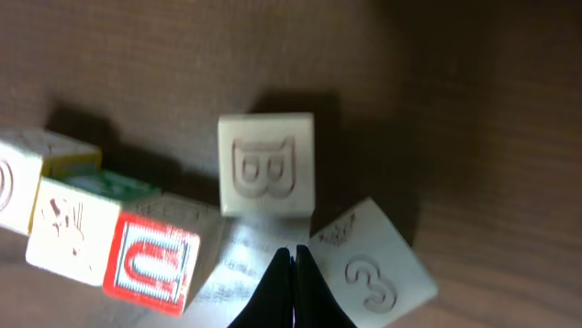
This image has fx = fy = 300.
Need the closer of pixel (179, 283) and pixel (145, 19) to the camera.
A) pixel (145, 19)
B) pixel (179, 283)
B
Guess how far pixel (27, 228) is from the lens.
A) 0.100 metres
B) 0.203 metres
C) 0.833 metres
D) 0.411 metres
A
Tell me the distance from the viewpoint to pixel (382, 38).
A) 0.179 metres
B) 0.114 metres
B
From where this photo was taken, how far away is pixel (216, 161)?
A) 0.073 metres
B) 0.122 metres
B
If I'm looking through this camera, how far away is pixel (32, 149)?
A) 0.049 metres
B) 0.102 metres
B
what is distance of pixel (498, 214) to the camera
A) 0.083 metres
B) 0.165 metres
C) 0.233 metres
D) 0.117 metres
D
